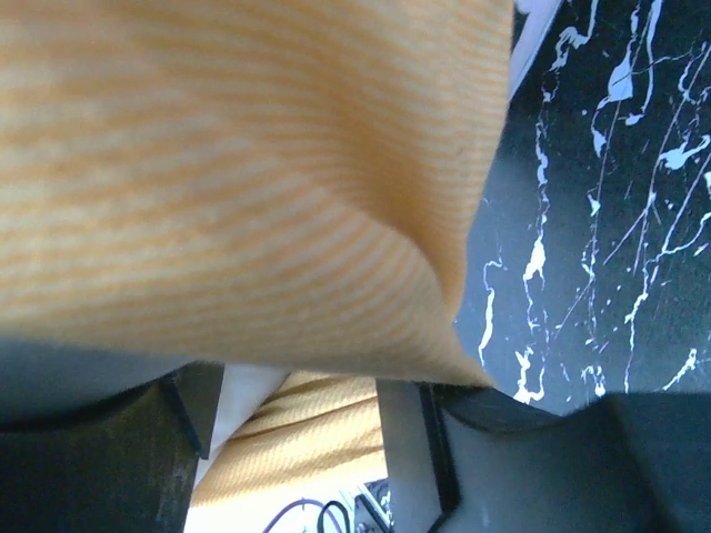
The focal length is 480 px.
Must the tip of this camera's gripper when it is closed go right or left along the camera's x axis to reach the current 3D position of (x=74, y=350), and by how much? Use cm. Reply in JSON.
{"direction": "left", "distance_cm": 1.9}

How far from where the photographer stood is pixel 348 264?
68 mm

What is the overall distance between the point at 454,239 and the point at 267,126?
0.048 meters

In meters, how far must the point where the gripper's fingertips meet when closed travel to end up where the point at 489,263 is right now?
0.234

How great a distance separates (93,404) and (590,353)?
0.277 meters

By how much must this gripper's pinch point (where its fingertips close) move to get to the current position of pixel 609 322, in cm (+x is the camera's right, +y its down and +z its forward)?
(15.6, 1.2, 12.3)

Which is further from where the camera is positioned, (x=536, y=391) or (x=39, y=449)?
(x=536, y=391)

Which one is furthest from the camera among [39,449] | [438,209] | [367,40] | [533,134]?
[533,134]

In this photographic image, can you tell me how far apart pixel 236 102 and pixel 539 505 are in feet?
0.183

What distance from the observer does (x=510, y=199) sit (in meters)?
0.326

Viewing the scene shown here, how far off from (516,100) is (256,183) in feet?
0.956

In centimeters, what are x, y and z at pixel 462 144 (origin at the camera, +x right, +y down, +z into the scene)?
(2.0, -2.3, 9.2)

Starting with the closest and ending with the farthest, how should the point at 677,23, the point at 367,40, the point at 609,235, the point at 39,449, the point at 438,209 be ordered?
the point at 39,449 < the point at 367,40 < the point at 438,209 < the point at 677,23 < the point at 609,235

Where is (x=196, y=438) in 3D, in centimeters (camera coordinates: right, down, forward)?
(-3.5, 3.8, 10.4)

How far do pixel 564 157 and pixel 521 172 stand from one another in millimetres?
33

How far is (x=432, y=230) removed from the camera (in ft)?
0.300

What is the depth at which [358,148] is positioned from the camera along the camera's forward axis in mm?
76

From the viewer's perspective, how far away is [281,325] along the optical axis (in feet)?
0.217

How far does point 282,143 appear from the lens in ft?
0.215

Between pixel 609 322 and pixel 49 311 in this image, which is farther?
pixel 609 322

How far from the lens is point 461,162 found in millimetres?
93

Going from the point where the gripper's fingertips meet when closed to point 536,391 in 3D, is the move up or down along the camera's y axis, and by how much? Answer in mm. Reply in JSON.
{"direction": "down", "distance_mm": 64}

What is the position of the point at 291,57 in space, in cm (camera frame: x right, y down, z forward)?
(-0.9, -2.8, 6.4)

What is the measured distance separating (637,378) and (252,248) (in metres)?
0.264

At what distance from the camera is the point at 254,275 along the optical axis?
0.061 meters

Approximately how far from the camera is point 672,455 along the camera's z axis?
1.29 inches

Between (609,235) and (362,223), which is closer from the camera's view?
(362,223)
